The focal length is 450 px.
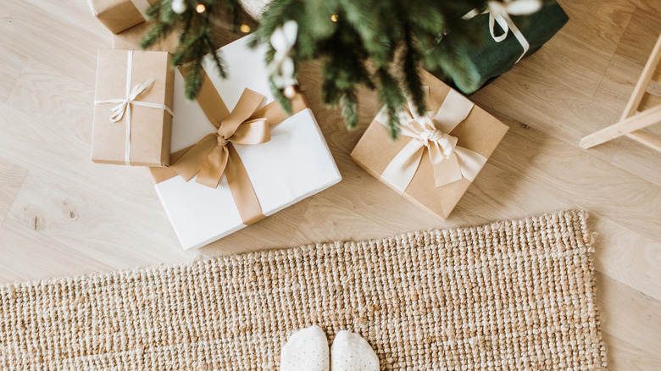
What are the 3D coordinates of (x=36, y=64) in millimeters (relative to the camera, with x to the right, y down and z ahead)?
(-682, -280, 1037)

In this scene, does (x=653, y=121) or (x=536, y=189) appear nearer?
(x=653, y=121)

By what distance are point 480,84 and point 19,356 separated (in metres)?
1.17

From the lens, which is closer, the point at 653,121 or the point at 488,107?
the point at 653,121

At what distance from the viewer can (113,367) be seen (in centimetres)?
100

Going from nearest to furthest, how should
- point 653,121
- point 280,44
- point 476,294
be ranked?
point 280,44, point 653,121, point 476,294

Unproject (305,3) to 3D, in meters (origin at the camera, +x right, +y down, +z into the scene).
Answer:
(-0.03, -0.19, 0.47)

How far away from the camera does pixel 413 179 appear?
93 centimetres

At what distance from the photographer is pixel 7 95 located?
3.41 ft

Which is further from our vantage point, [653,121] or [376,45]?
[653,121]

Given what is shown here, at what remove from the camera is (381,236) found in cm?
102

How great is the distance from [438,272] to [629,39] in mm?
692

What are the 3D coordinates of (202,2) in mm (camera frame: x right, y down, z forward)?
(-169, -242, 590)

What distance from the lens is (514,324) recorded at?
990 mm

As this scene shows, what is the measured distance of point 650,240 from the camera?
101 centimetres

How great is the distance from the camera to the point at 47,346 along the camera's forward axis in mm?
1006

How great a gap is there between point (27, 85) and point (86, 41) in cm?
17

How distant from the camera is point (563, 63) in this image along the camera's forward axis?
103cm

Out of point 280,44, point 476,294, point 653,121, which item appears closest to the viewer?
point 280,44

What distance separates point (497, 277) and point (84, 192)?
96 centimetres

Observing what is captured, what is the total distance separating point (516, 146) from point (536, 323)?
40 cm

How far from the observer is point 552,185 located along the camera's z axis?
1.02m

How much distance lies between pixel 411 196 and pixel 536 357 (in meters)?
0.46
